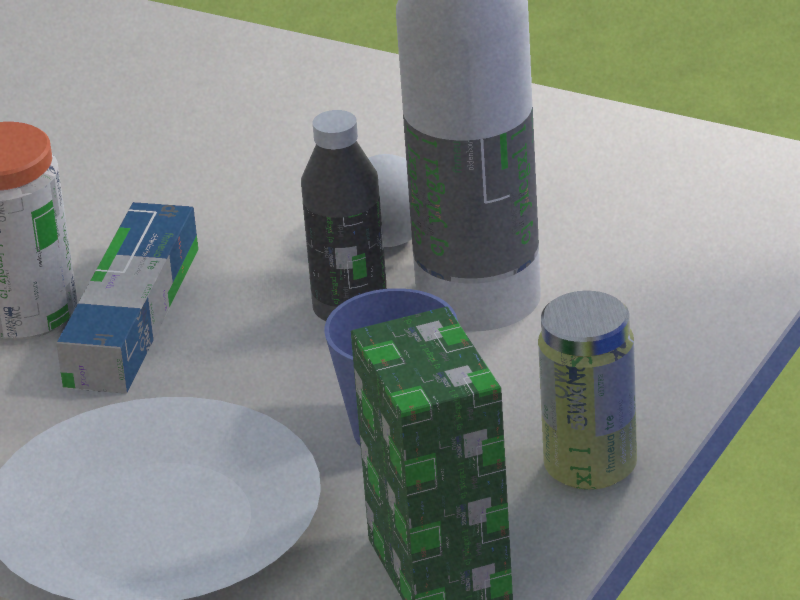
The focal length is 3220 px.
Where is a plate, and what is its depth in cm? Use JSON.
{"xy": [155, 500], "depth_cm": 208.6}
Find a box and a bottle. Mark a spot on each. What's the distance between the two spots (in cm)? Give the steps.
Box: pixel (128, 298), depth: about 221.9 cm
Bottle: pixel (341, 215), depth: about 219.3 cm
Difference in the image plane: about 15.8 cm
Depth difference = 221.9 - 219.3 = 2.6 cm
Straight-line distance = sqrt(difference in the image plane^2 + depth difference^2) = sqrt(15.8^2 + 2.6^2) = 16.0 cm
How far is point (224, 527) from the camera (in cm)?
205.8
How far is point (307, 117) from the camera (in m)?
2.480
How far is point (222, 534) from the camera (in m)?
2.052
